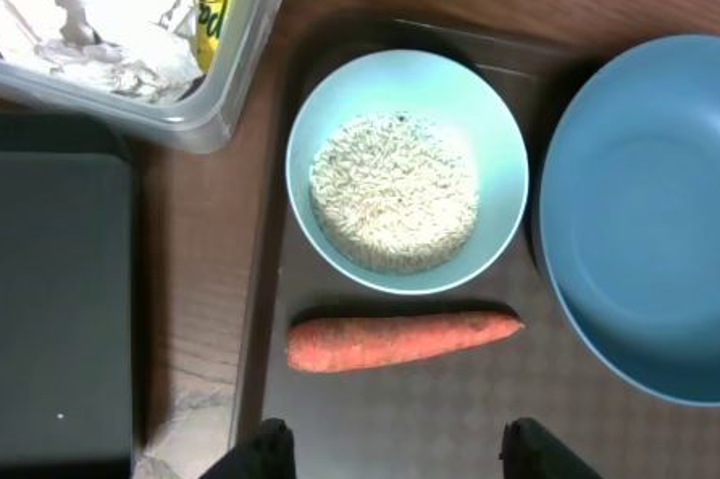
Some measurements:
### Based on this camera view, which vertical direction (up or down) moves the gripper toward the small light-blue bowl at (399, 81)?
up

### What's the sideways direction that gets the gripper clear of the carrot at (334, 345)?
right

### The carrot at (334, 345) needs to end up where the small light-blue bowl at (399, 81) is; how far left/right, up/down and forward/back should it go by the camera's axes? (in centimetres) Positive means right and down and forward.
[3.3, -13.7, 1.0]

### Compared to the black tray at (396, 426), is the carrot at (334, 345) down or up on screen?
up

